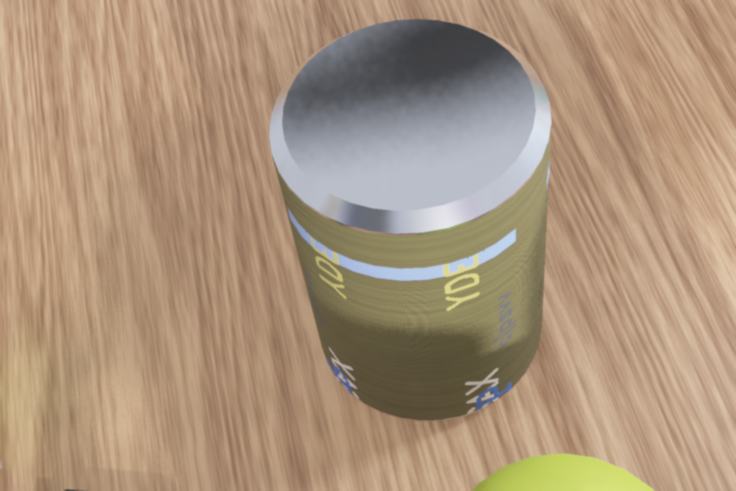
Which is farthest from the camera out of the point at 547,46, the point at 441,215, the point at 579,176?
the point at 547,46

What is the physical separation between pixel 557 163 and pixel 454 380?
115 mm

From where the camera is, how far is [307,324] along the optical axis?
1.297ft

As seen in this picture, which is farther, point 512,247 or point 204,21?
point 204,21

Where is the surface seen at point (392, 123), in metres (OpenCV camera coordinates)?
(0.006, -0.031, 0.298)

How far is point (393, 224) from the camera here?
0.283 meters

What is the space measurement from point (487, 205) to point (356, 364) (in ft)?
0.283

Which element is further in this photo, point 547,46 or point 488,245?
point 547,46

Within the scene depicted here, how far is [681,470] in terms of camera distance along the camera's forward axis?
0.352 metres

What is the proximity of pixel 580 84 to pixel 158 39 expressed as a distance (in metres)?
0.175

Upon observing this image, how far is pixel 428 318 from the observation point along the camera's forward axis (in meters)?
0.315

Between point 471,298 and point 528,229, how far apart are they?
24mm

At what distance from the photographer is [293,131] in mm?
300

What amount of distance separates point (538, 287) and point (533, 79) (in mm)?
69

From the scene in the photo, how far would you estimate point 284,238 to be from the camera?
1.369ft

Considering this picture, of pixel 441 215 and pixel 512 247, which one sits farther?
pixel 512 247

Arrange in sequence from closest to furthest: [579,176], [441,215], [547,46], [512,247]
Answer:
[441,215] < [512,247] < [579,176] < [547,46]

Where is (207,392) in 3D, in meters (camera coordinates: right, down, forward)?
(-0.053, 0.049, 0.384)

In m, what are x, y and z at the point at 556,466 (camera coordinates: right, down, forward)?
(0.049, 0.057, 0.297)

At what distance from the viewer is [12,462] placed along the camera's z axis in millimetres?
376

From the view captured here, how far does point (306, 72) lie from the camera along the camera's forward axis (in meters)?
0.312

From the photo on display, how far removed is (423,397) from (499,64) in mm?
106

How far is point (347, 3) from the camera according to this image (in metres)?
0.484
